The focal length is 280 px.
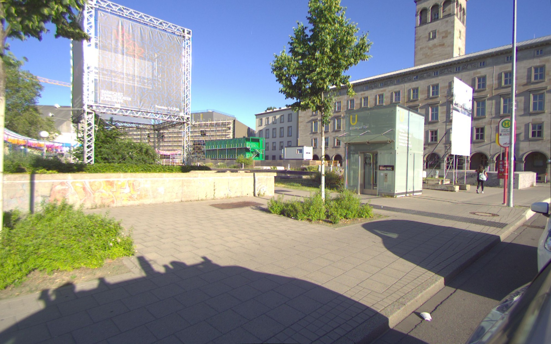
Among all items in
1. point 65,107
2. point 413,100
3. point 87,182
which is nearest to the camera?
point 87,182

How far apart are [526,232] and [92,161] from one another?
1756 cm

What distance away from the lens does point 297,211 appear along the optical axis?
7457 mm

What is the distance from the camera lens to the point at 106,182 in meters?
7.97

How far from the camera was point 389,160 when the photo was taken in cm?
1350

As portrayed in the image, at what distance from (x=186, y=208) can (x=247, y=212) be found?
1785mm

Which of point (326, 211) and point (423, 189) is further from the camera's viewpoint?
point (423, 189)

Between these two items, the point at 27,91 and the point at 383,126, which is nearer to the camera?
the point at 383,126

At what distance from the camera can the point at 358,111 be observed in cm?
1471

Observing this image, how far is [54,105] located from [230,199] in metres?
9.92

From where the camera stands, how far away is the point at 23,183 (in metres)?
6.80

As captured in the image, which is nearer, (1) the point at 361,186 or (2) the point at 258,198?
(2) the point at 258,198

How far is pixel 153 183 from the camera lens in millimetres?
8828

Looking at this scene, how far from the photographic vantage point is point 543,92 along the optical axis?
45013 millimetres

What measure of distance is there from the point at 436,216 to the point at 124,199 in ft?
29.7

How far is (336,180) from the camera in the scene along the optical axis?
20.3 m

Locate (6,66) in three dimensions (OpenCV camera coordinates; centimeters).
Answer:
(-362, -134, 389)

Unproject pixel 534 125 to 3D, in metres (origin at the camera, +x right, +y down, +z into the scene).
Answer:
(39.38, -6.32, 42.76)

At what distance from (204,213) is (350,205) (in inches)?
152

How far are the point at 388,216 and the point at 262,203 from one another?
3.86 meters

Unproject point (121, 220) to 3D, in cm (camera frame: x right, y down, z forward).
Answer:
(-334, 110, 632)

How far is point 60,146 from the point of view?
31.0 m

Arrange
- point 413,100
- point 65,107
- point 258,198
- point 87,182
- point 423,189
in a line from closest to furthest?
point 87,182 < point 258,198 < point 65,107 < point 423,189 < point 413,100
